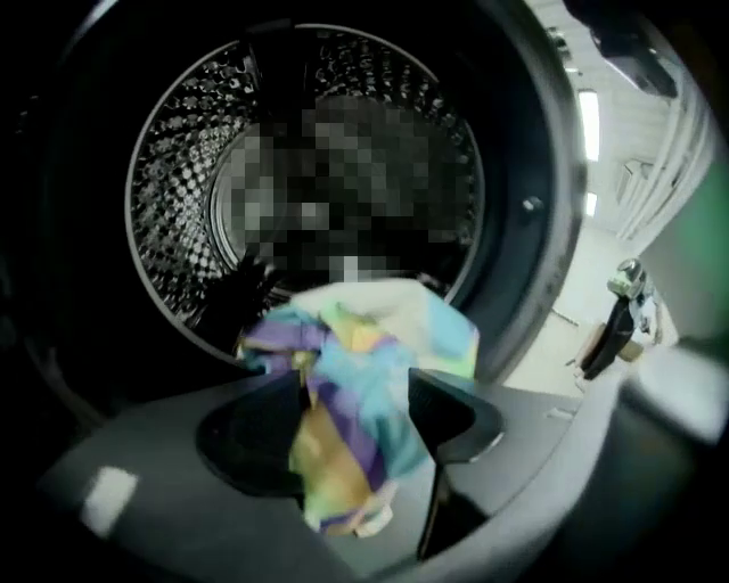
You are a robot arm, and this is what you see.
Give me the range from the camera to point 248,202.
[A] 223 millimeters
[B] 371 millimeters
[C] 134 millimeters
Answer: [B] 371 millimeters
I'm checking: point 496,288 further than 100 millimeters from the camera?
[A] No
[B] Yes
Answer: [B] Yes
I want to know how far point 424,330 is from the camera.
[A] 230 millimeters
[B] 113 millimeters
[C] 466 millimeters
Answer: [B] 113 millimeters
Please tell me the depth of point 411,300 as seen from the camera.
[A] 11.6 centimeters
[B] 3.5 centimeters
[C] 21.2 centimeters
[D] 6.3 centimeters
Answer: [A] 11.6 centimeters
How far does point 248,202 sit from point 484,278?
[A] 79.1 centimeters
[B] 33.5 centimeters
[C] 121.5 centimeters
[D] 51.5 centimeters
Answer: [D] 51.5 centimeters
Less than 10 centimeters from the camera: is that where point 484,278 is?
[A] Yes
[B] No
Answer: [B] No
